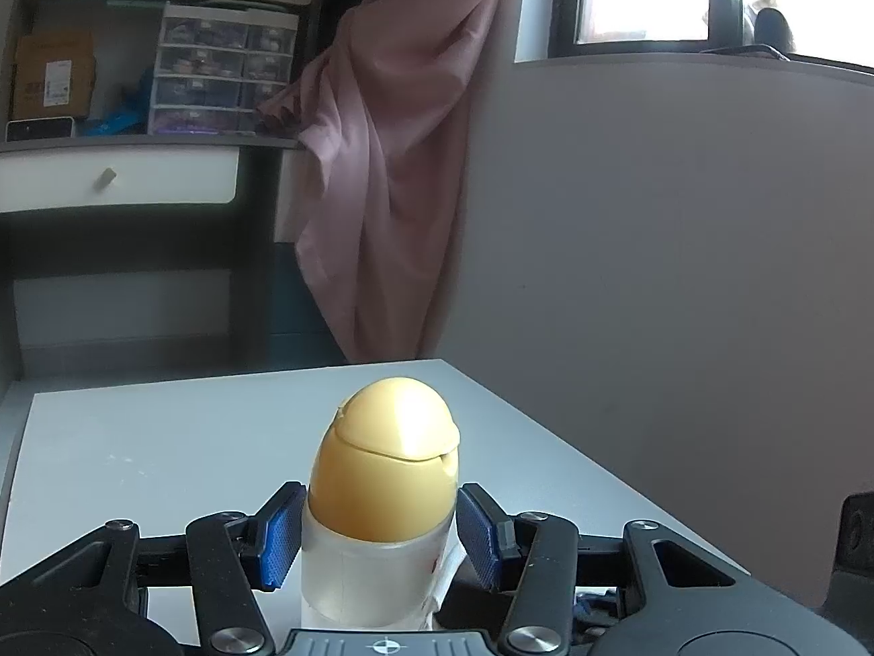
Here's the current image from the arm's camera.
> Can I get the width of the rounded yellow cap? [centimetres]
3.4
